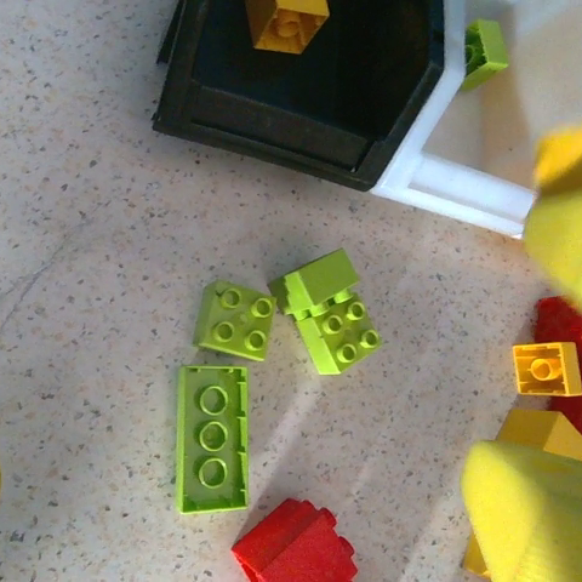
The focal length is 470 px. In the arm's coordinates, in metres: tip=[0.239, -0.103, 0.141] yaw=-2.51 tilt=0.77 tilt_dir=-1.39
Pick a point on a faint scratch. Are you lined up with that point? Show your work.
Faint scratch: at (27, 289)
Spot straight below the gripper: (117, 422)
Error right in the picture ≈ -0.042 m
Error up in the picture ≈ 0.058 m
Picture right, in the arm's axes = (cos(yaw), sin(yaw)) = (cos(-2.51), sin(-2.51)) = (-0.807, -0.590)
Picture up, in the arm's axes = (-sin(yaw), cos(yaw)) = (0.590, -0.807)
Move = error right · picture right + error up · picture up = -0.042 · (-0.807, -0.590) + 0.058 · (0.590, -0.807) = (0.068, -0.022) m
Target = tip + move = (0.239, -0.103) + (0.068, -0.022) = (0.307, -0.125) m
Distance to move = √(0.068² + (-0.022)²) = 0.071 m
Lined up (within 0.02 m)? 0.071 ≥ 0.02, so no
